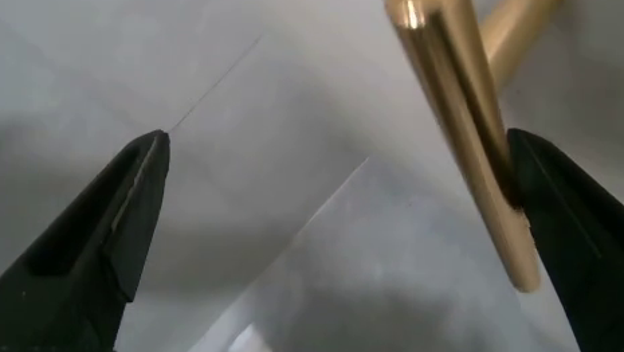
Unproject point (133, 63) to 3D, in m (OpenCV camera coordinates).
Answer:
(-0.244, -0.154, 0.587)

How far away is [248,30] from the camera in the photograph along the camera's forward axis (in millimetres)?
634

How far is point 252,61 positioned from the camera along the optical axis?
2.167 feet

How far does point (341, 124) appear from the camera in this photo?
83.0 centimetres

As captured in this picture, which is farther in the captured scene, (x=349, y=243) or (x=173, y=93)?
(x=349, y=243)

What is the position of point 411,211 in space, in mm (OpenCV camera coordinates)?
(191, 67, 850)

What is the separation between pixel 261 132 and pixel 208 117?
100mm

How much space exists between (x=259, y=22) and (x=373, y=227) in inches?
18.08

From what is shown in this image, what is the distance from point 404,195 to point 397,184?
28 mm

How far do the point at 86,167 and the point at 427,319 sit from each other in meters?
0.610

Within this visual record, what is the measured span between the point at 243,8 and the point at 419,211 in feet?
1.598

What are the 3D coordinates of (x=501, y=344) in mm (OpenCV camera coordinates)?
(292, 259, 689)

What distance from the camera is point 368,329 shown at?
0.821 metres

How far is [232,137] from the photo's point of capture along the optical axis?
0.724 metres

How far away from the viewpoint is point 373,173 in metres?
0.925

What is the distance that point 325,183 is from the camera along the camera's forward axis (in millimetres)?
904

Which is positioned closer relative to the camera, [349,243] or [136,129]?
[136,129]

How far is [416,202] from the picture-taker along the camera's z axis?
0.852 m

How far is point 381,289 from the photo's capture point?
2.727 ft

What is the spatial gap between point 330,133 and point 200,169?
0.253 meters
